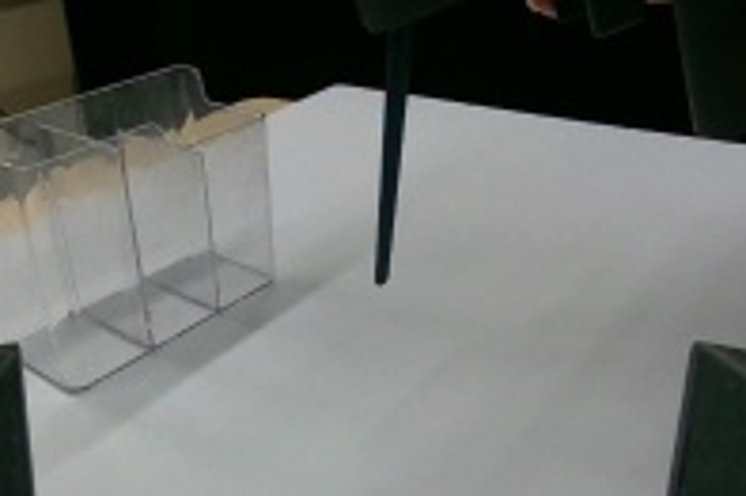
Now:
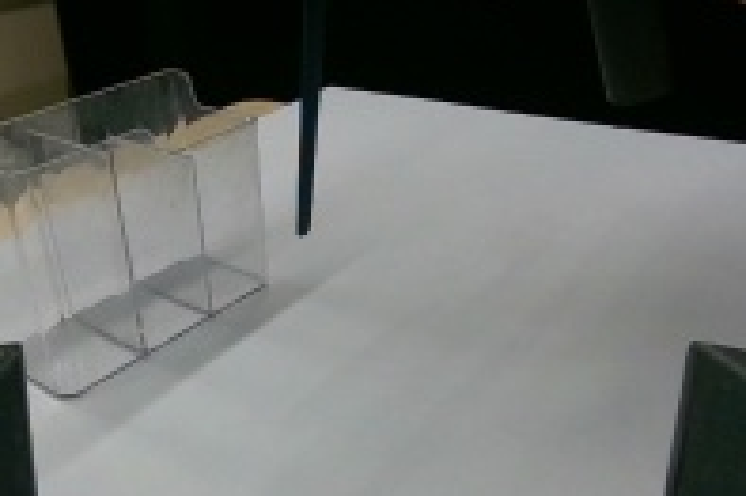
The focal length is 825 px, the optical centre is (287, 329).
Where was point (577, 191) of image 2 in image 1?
[586, 191]
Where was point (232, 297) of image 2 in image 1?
[240, 293]
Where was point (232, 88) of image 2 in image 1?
[241, 85]
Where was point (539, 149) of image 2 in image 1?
[548, 148]
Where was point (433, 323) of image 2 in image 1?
[442, 322]
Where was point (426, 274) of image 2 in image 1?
[434, 272]
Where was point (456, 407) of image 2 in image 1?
[464, 406]
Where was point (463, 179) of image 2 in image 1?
[472, 178]
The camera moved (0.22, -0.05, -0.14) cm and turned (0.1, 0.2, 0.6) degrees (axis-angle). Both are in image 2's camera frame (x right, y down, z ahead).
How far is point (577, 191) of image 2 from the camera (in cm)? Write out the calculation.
Match in image 1: (586, 191)
Lens distortion: small
With the camera's turn undone = (586, 191) rotated by (-0.1, -0.2, -0.6) degrees = (581, 190)
Parallax in x = 581 − 577 = 4 px, too small to triangulate
Depth ≈ 50.0 cm
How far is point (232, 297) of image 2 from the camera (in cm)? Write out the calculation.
Match in image 1: (240, 293)
Lens distortion: small
With the camera's turn undone = (240, 293) rotated by (-0.1, -0.2, -0.6) degrees = (237, 295)
Parallax in x = 237 − 232 = 5 px, too small to triangulate
Depth ≈ 39.9 cm
